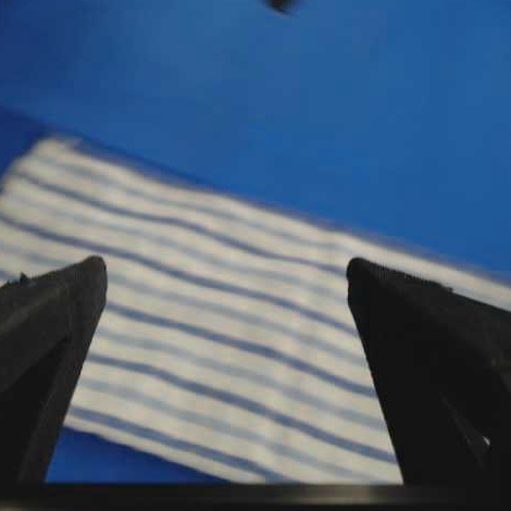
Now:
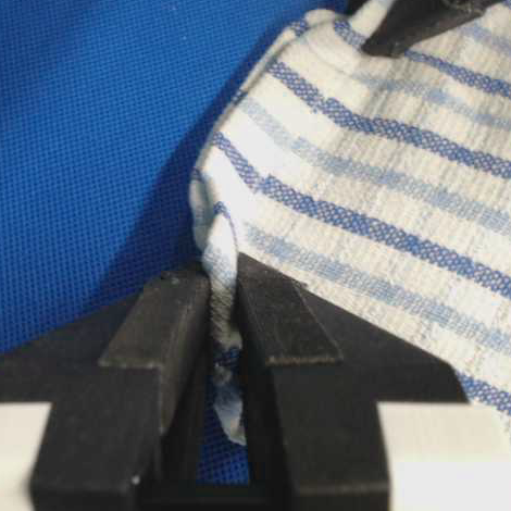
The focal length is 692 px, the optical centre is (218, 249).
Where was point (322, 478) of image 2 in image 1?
on the gripper
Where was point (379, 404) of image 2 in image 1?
moved
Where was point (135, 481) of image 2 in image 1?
on the gripper
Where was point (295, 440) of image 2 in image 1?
on the gripper
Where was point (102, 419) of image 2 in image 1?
on the gripper
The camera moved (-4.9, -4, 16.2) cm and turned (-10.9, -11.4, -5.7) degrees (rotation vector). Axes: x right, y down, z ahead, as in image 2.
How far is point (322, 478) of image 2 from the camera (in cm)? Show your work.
Same point in image 1: it moves with the camera, so can't triangulate
Estimated depth ≈ 7.2 cm
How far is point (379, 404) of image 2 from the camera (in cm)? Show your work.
Same point in image 1: it moved, so can't triangulate
Estimated depth ≈ 8.3 cm
